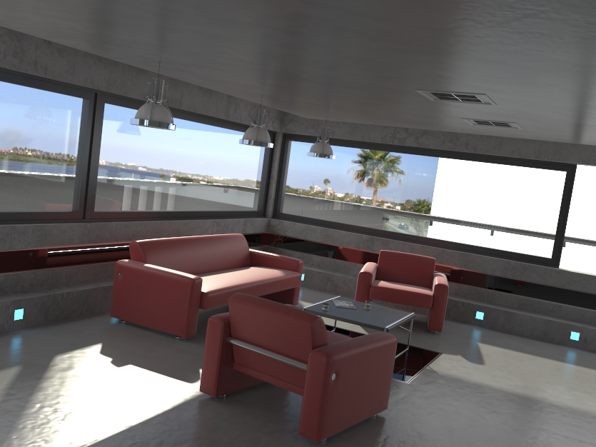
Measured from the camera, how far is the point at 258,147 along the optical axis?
10.6 meters

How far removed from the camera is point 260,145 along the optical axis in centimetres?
695

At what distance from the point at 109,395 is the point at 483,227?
21.4ft

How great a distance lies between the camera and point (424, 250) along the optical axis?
980 centimetres

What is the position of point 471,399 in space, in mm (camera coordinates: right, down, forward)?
(1599, 1622, 5820)

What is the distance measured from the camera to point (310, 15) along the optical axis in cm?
312

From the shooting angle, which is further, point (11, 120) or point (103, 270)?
point (103, 270)

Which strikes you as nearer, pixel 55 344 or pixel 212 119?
pixel 55 344

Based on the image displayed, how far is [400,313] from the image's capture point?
7.18m

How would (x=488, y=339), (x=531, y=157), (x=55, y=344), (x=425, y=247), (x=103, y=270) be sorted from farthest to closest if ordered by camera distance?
(x=425, y=247) > (x=531, y=157) > (x=488, y=339) > (x=103, y=270) > (x=55, y=344)

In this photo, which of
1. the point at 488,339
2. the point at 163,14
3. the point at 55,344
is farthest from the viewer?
the point at 488,339

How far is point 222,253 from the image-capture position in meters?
8.17

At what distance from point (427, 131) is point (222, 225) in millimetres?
3459

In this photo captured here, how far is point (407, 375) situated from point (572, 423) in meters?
1.54

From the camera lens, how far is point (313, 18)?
10.4ft

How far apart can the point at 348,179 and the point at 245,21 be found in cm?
717

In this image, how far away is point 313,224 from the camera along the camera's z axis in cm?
1074

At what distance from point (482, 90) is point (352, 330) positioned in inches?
154

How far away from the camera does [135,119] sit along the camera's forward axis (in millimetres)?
5362

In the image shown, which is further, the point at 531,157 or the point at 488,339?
the point at 531,157

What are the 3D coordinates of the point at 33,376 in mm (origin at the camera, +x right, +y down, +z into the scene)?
(-2088, 1208, 4961)

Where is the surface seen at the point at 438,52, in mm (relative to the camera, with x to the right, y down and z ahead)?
(792, -963, 3588)

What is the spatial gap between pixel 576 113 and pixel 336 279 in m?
5.35
